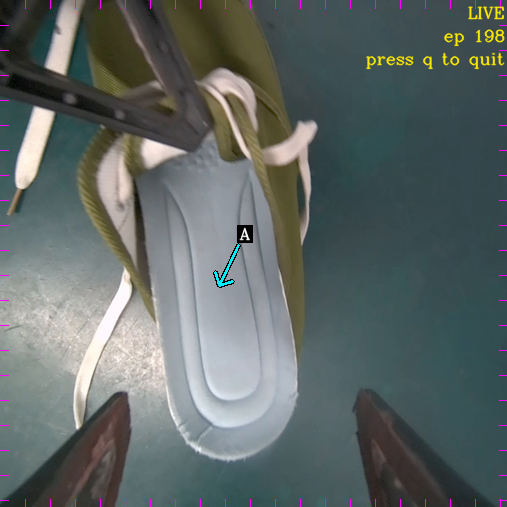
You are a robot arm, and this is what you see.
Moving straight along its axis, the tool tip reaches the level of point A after 6 cm.
